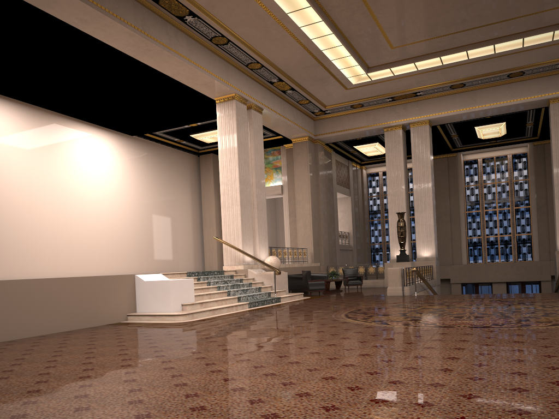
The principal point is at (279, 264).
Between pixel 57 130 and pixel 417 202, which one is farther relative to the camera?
pixel 417 202

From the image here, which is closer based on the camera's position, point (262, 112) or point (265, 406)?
point (265, 406)

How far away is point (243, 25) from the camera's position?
41.0 feet

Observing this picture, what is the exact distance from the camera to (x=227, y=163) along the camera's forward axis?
14.9m

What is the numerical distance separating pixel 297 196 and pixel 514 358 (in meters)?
16.2

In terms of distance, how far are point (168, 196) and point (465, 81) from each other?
40.4 feet

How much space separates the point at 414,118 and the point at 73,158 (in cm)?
1250

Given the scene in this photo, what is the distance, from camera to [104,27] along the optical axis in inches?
411

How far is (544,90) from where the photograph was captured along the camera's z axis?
1658cm

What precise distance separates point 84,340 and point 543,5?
13601 millimetres

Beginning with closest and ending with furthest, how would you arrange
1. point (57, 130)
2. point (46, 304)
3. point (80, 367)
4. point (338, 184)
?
1. point (80, 367)
2. point (46, 304)
3. point (57, 130)
4. point (338, 184)

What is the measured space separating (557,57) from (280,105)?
361 inches

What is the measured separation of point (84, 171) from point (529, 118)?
17.2m

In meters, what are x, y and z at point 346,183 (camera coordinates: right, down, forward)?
(3.44, -4.17, 24.54)

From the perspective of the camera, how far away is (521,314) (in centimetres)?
798

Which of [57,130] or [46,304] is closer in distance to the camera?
[46,304]

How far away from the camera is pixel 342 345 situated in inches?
225

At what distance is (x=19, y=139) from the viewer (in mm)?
14394

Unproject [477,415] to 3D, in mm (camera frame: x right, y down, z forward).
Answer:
(1200, 915, 2918)

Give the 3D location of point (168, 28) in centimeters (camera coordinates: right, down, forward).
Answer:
(-272, -579, 1180)

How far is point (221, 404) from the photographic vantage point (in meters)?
3.42

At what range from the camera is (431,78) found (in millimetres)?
16802

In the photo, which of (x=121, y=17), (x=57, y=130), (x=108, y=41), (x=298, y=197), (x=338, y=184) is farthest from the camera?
(x=338, y=184)
